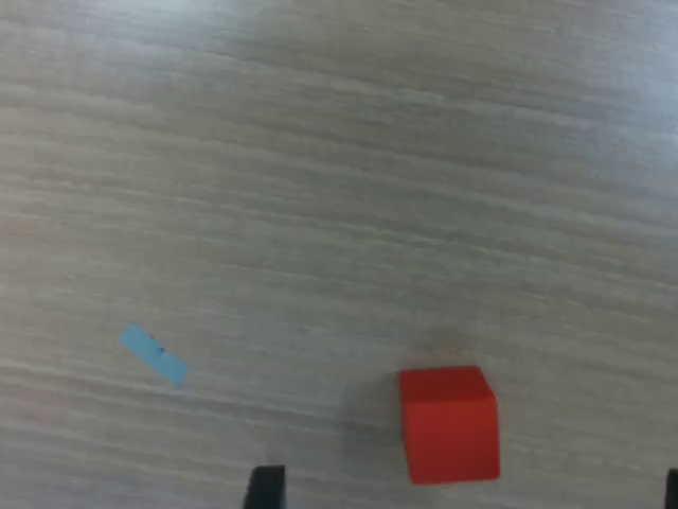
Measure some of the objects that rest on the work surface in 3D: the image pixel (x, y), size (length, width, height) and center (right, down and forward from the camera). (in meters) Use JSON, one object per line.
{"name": "red cube", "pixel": [450, 427], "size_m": [0.026, 0.025, 0.026], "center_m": [0.031, 0.049, 0.194]}

